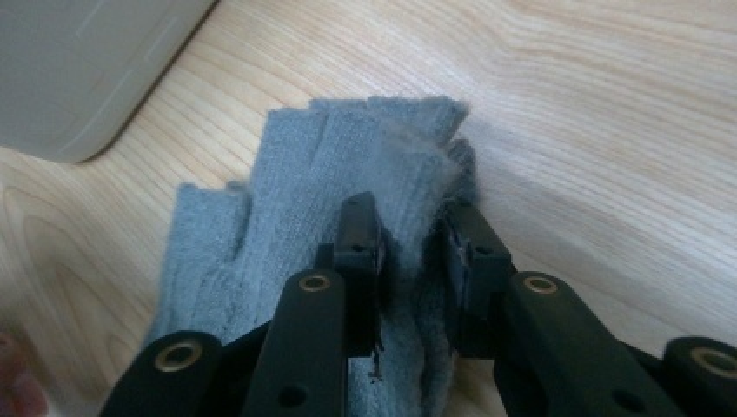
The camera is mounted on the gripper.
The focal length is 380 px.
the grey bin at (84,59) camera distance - 15.1 centimetres
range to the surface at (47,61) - 14.2 centimetres
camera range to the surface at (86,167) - 18.3 centimetres
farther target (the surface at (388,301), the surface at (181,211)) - the surface at (181,211)
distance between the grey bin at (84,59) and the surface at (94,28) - 1.3 centimetres
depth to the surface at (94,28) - 14.8 centimetres
